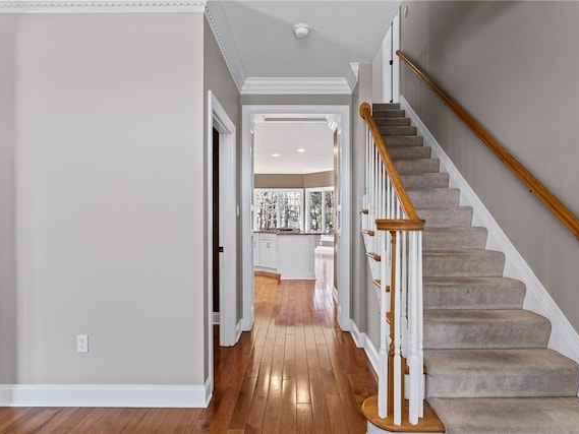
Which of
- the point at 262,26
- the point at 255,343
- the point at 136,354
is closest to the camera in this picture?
the point at 136,354

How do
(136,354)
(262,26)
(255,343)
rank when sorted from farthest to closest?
(255,343) → (262,26) → (136,354)

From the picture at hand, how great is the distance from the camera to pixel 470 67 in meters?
3.16

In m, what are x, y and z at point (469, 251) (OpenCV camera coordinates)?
(1.34, 0.26, 2.76)

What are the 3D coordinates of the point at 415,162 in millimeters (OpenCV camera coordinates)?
(1210, -527, 3561)

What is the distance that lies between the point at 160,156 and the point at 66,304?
3.69 ft

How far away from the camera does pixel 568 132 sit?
206cm

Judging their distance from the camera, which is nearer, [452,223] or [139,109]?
[139,109]

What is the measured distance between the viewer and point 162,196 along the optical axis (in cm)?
238

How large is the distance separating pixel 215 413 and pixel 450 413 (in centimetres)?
135

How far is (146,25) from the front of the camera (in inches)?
93.6

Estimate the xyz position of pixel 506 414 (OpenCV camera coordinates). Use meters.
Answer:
(1.04, 0.94, 1.77)

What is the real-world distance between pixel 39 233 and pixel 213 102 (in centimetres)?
143

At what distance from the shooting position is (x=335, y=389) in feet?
8.47

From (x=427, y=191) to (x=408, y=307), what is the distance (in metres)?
1.60

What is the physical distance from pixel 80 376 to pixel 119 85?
188 centimetres

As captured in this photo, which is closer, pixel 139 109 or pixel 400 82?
pixel 139 109

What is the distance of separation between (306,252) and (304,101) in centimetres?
373

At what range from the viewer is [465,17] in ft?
10.7

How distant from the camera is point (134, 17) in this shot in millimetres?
2375

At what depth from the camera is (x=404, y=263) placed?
1834 mm

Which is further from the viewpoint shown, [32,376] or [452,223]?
[452,223]

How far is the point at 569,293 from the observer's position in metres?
2.06
